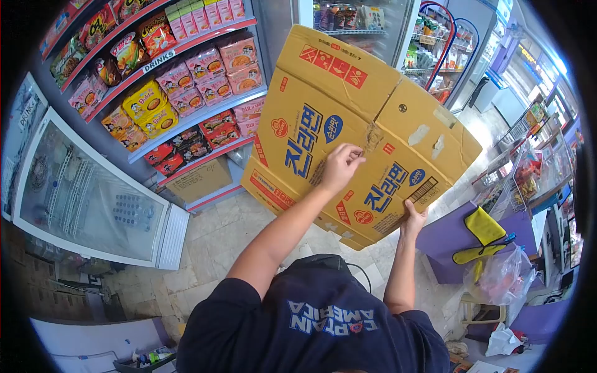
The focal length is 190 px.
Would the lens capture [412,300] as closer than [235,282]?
No

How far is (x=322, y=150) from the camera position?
1.733ft

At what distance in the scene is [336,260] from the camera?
59.3cm

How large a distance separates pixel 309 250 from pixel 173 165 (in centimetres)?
115.1

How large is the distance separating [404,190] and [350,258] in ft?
3.409

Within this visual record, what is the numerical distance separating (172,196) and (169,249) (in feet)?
1.914

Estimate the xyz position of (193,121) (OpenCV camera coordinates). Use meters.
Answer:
(-0.532, -0.358, 0.843)

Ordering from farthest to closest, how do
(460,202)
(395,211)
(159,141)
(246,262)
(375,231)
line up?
(460,202)
(159,141)
(375,231)
(395,211)
(246,262)

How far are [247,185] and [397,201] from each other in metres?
0.557

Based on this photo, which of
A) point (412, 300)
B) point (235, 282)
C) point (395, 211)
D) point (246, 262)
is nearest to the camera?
point (235, 282)

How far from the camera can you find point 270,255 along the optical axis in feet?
1.247

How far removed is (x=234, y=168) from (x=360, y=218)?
124.8cm

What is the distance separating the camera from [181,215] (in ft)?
4.604

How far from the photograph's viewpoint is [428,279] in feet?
4.188

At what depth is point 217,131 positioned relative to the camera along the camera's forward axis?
101.2 centimetres

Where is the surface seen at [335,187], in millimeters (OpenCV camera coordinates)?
(89, -7, 428)

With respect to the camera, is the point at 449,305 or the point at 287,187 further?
the point at 449,305

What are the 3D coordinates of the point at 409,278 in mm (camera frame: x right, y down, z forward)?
(304, 235, 409)

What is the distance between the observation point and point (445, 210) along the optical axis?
5.123ft

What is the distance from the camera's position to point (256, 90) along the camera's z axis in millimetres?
883

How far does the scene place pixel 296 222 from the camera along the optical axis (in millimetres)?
412

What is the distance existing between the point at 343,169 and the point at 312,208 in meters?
0.114
